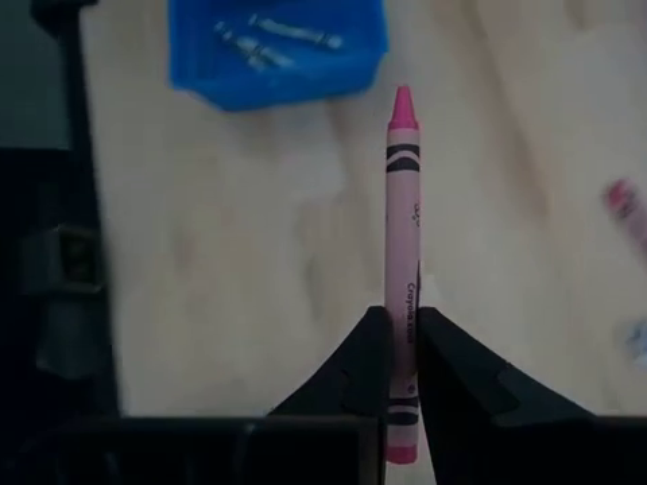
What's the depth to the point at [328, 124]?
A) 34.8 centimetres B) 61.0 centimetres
A
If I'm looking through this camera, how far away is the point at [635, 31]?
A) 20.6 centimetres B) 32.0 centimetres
B
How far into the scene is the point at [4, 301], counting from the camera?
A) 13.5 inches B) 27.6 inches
A
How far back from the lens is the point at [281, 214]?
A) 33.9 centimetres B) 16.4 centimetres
A
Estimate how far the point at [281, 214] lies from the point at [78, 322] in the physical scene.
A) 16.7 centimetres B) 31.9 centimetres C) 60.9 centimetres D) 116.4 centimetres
A
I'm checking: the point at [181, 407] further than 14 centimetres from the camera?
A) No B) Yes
B
